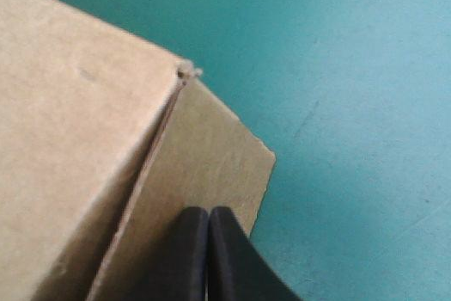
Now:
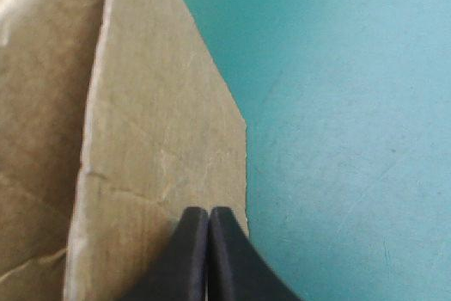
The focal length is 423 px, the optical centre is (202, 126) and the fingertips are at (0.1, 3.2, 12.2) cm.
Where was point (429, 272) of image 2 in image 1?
out of view
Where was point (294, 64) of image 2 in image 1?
[331, 96]
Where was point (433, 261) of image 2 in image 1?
out of view
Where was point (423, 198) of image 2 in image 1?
out of view
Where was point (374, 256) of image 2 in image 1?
out of view
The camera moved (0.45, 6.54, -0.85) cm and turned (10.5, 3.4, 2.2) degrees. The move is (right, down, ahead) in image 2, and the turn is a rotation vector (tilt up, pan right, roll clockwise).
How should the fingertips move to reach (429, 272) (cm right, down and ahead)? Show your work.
In image 1: out of view, so can't triangulate
Estimated depth: about 21.8 cm
Right of the camera: about 11.5 cm
Down from the camera: about 7.4 cm
Offset = (right, down, depth) - fingertips = (11.5, 7.4, 21.8) - (0.1, 3.2, 12.2) = (11.4, 4.2, 9.6) cm
Is that point where the fingertips would close? no
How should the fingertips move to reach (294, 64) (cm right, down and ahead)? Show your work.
In image 1: (331, 96)
Lens distortion: small
Without the rotation = (331, 96) rotated by (-10.5, -3.4, -2.2) degrees = (305, 169)
Disparity in y = 169 - 64 = 105 px
Pixels from centre = 169 - 126 = 43 px
Depth = (focal length * move down - pixels from centre * move ahead) / disparity = (423 * 6.54 - 43 * (-0.85)) / 105 = (2766.42 - (-36.55)) / 105 = 2802.97 / 105 = 26.7 cm
Right of the camera = (x - centre x) * depth / focal length = (294 - 202) * 26.7 / 423 = 5.8 cm
Down from the camera = (y - centre y) * depth / focal length = (64 - 126) * 26.7 / 423 = -3.9 cm
Offset = (right, down, depth) - fingertips = (5.8, -3.9, 26.7) - (0.1, 3.2, 12.2) = (5.7, -7.1, 14.5) cm
Is that point where the fingertips would close? no
